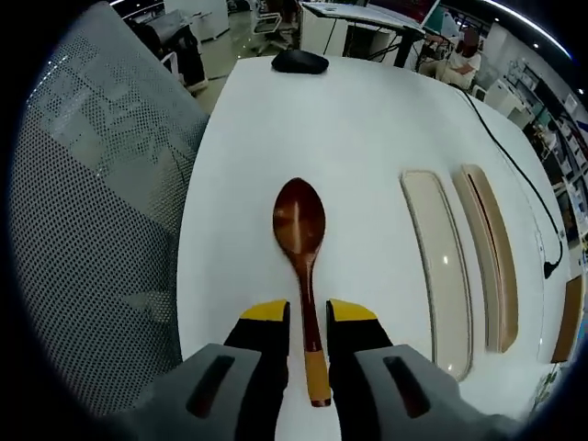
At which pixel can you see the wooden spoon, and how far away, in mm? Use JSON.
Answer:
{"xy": [301, 246], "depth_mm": 142}

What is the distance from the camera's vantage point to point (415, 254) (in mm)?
151

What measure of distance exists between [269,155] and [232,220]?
7.5 centimetres

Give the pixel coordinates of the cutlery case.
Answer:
(492, 258)

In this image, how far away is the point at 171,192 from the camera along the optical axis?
0.567 ft

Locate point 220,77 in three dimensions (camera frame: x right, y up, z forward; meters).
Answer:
(-0.894, 1.485, 1.576)

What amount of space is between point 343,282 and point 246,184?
0.120 metres

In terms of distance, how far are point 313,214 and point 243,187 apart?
0.071 m

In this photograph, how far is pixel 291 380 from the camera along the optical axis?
0.348ft

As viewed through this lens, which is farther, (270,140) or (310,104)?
(310,104)

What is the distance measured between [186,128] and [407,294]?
29.4 cm

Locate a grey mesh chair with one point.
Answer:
[93, 211]

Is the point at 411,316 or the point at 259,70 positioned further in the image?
the point at 259,70

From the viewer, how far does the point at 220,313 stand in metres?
0.126

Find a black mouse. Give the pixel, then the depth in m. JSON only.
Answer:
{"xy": [299, 61], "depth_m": 0.255}

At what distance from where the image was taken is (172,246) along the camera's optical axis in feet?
0.524

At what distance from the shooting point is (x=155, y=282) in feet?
0.432

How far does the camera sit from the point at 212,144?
0.637ft

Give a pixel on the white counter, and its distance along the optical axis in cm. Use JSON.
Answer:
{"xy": [358, 138], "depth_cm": 20.5}

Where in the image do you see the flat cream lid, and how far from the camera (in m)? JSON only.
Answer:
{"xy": [441, 266], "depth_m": 0.146}

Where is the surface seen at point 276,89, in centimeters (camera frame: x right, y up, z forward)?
(-4.1, 18.7, 24.5)

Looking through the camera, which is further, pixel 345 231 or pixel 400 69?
pixel 400 69

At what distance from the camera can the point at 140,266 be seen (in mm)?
120
